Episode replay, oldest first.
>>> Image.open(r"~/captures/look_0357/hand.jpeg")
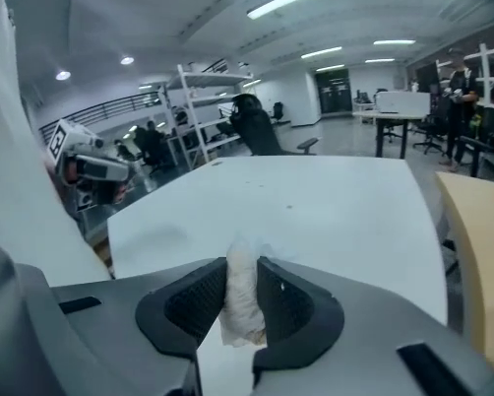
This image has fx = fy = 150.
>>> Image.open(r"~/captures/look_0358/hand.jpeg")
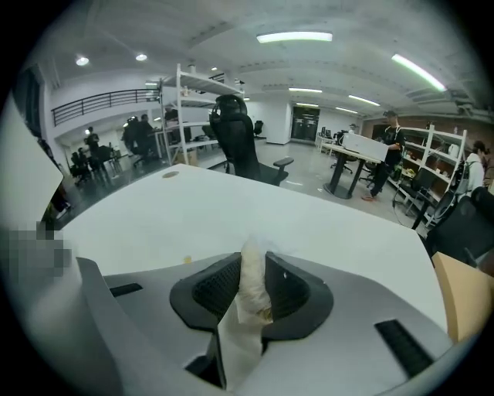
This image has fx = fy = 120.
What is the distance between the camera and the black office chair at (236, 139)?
approx. 28.5 in
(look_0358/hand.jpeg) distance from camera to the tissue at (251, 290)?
approx. 3.7 in
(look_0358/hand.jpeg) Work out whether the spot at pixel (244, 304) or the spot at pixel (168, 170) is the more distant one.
the spot at pixel (168, 170)
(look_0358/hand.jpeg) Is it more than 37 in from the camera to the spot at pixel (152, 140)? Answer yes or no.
yes
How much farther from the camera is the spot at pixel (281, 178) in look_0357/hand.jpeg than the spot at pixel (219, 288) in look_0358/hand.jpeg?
12.6 in
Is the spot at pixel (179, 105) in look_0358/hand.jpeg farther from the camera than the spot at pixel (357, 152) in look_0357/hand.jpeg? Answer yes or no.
no
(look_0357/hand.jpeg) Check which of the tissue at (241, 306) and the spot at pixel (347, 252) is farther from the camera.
the spot at pixel (347, 252)
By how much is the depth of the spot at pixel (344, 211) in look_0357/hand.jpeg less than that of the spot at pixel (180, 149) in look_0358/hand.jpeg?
62.5 in
